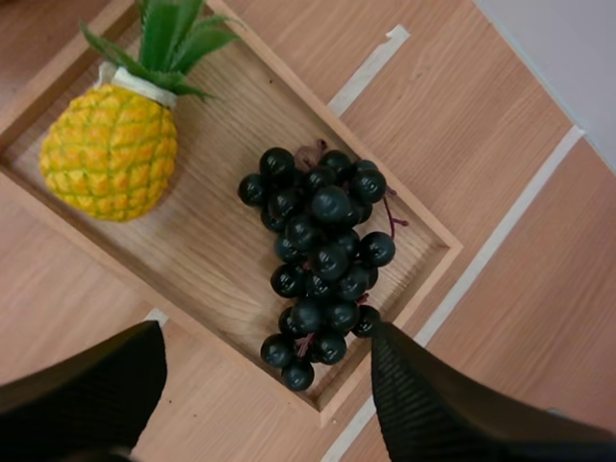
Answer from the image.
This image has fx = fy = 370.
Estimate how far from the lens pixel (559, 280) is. 12.3 in.
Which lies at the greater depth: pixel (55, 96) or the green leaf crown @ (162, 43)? Pixel (55, 96).
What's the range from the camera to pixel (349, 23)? 10.1 in.
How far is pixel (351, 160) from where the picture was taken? 9.8 in.
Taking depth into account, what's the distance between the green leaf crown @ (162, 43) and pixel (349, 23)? 5.5 in.
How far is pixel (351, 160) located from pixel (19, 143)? 7.7 in.
